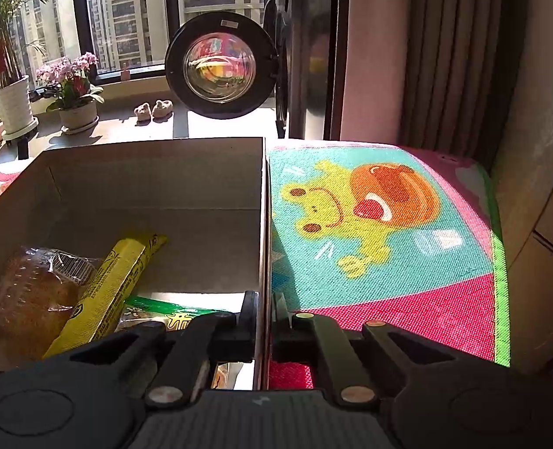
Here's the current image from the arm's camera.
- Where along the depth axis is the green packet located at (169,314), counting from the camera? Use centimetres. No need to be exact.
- 17 cm from the camera.
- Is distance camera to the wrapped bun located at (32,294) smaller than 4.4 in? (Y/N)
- N.
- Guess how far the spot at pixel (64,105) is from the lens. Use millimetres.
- Its depth is about 1660 mm.
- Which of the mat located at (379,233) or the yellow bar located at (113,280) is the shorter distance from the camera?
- I'd say the yellow bar.
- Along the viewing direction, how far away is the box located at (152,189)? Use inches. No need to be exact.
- About 10 in.
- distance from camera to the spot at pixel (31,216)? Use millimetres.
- The spot at pixel (31,216) sits about 206 mm away.
